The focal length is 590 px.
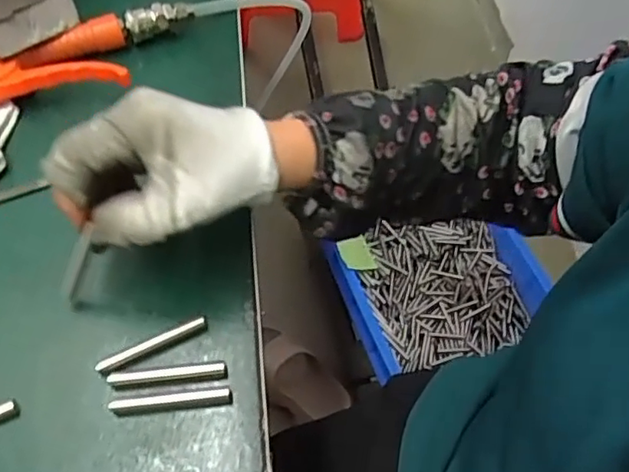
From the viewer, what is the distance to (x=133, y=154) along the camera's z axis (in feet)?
0.896

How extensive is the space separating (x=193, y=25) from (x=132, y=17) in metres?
0.049

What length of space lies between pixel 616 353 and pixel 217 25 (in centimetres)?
37.1

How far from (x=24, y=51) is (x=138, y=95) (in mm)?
176

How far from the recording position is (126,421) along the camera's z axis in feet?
0.955

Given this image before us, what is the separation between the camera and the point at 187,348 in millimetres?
312

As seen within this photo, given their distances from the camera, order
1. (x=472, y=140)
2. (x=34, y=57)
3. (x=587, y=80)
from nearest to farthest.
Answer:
(x=587, y=80), (x=472, y=140), (x=34, y=57)

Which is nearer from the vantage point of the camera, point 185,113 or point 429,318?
point 185,113

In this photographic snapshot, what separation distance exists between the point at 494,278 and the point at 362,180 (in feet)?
2.599

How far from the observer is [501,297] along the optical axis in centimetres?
104.2

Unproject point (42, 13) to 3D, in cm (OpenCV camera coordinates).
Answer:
(-18.5, -15.1, 40.4)

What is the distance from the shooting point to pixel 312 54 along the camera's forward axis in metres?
1.208

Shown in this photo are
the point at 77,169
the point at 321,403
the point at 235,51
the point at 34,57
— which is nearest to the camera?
the point at 77,169

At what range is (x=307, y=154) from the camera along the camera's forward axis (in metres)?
0.312

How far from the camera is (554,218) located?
0.329 metres

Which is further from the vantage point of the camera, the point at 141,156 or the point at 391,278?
the point at 391,278

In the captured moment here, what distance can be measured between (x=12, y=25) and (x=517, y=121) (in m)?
0.325

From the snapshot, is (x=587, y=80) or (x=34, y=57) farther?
(x=34, y=57)

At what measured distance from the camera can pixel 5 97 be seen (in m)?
0.394

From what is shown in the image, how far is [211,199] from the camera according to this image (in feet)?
0.934

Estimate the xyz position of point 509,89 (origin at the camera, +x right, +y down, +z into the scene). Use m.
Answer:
(0.114, -0.086, 0.346)

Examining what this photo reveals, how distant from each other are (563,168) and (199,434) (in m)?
0.233

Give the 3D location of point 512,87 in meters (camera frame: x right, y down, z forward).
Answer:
(0.116, -0.087, 0.347)
